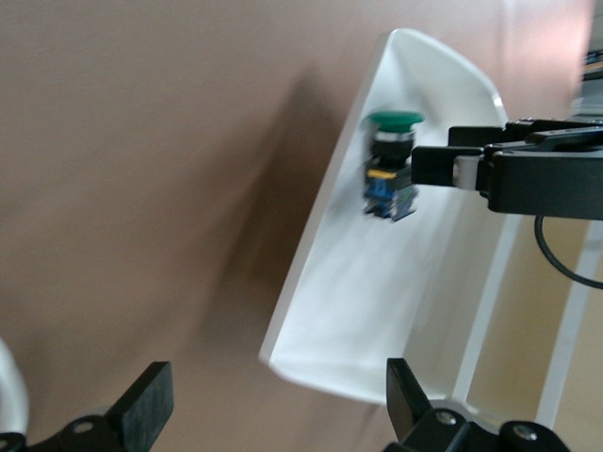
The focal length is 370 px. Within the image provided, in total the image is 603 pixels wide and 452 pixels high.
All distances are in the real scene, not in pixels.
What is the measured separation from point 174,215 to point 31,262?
0.286ft

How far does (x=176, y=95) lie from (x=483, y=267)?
12.52 inches

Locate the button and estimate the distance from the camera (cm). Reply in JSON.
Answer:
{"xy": [391, 159], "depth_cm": 26.8}

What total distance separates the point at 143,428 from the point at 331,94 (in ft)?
1.008

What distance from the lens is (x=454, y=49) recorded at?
0.510 meters

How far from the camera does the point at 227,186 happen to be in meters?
0.284

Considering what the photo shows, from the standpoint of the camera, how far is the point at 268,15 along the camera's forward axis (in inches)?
10.88

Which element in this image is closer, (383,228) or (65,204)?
(65,204)

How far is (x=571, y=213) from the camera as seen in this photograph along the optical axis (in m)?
0.168

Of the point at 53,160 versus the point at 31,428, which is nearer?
the point at 53,160

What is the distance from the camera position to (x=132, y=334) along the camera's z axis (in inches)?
9.96

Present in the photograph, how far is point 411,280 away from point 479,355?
3.67 inches

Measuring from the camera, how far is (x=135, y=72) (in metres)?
0.217

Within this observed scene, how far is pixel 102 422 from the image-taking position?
0.347 feet

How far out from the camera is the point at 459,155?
0.673 ft

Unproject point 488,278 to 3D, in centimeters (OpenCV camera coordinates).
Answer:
(17.8, 4.7, 35.1)

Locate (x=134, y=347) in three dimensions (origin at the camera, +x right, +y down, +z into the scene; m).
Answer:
(-0.120, 0.083, 0.256)

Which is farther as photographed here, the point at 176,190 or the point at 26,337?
the point at 176,190
